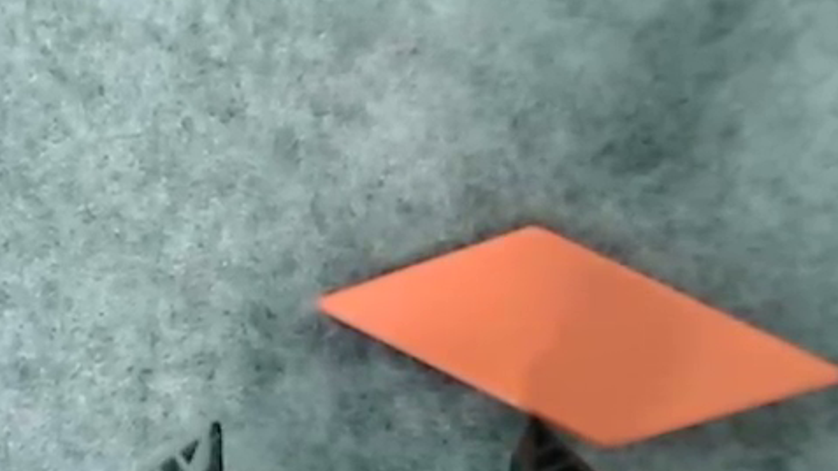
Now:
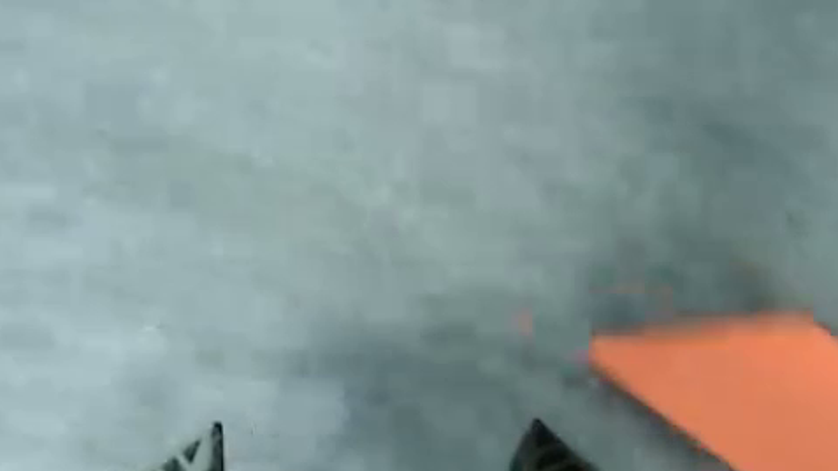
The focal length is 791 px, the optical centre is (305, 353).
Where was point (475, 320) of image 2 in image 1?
[231, 296]
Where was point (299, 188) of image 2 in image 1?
[21, 190]
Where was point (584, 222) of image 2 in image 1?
[319, 172]
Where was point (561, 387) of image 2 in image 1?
[332, 350]
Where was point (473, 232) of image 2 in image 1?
[209, 204]
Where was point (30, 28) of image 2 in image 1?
out of view
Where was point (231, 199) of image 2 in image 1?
out of view
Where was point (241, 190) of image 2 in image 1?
out of view
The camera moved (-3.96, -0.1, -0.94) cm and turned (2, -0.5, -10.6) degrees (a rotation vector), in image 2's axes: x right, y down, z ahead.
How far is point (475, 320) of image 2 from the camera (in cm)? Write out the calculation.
Match in image 1: (231, 296)
Lens distortion: small
Corrected for the turn = (231, 296) rotated by (-2, 0.5, 10.6) degrees = (247, 312)
Disparity in x = 247 - 475 = -228 px
Pixels from centre = 247 - 305 = -58 px
Depth = (focal length * move right - pixels from centre * move ahead) / disparity = (791 * (-3.96) - (-58) * (-0.94)) / (-228) = (-3132.36 - 54.52) / (-228) = -3186.88 / (-228) = 14.0 cm
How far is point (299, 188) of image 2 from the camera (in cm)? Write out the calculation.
Match in image 1: (21, 190)
Lens distortion: small
Corrected for the turn = (21, 190) rotated by (-2, 0.5, 10.6) degrees = (63, 171)
Disparity in x = 63 - 299 = -236 px
Pixels from centre = 63 - 305 = -242 px
Depth = (focal length * move right - pixels from centre * move ahead) / disparity = (791 * (-3.96) - (-242) * (-0.94)) / (-236) = (-3132.36 - 227.48) / (-236) = -3359.84 / (-236) = 14.2 cm
